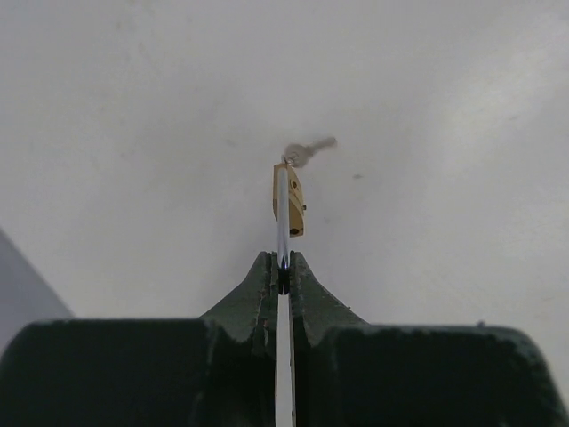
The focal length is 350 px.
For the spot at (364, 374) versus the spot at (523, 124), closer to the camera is the spot at (364, 374).
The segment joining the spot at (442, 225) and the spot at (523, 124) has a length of 7 cm.
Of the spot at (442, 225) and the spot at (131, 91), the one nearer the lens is the spot at (442, 225).
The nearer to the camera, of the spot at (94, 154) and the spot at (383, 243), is the spot at (383, 243).
